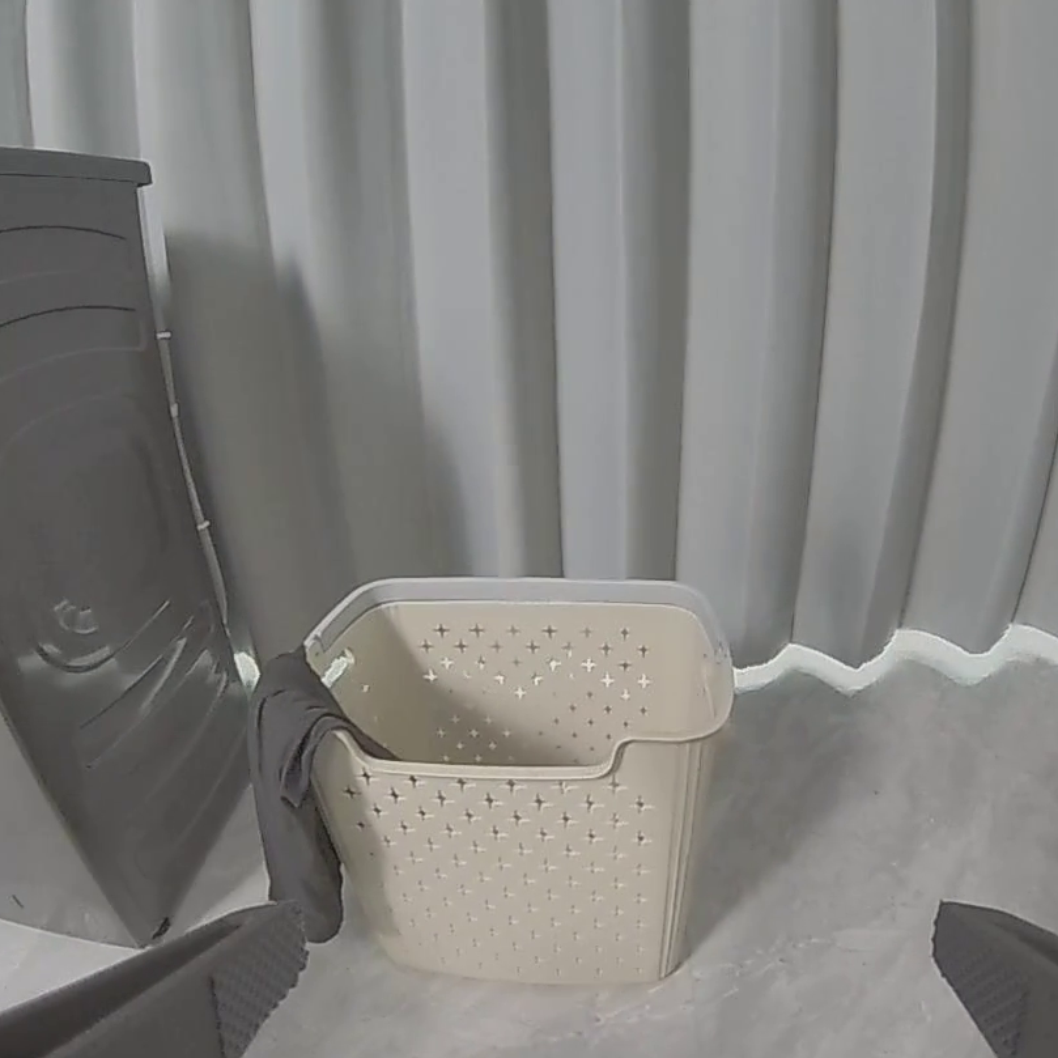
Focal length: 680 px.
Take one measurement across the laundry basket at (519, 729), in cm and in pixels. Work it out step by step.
Actual size ≈ 42.3 cm
Endpoints: (519, 581), (519, 982)
Size in pixels = 982 - 581 = 401 px
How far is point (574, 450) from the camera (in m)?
1.001
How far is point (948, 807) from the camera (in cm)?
84.8
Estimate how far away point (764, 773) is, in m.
0.936
